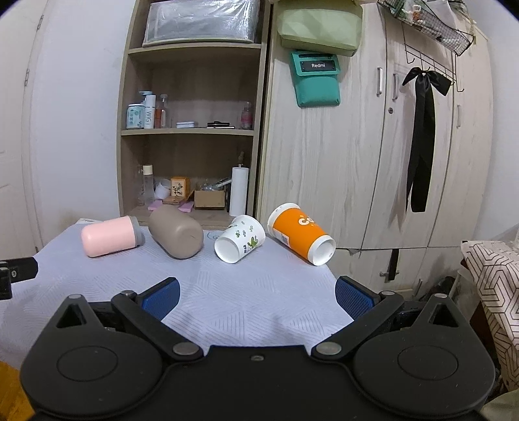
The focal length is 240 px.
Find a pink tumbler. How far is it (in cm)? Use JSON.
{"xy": [112, 235], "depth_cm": 37.7}
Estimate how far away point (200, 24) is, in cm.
55.5
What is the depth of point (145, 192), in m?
0.91
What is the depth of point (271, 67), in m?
0.60
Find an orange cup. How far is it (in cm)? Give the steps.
Location: (289, 224)
Edges: (273, 212), (332, 254)
Size in the image = √((332 - 273)² + (254 - 212)²) = 72 px
Physical size ≈ 15.0 cm
Depth = focal length · physical size / size in the image = 240 · 15.0 / 72 = 50.0 cm
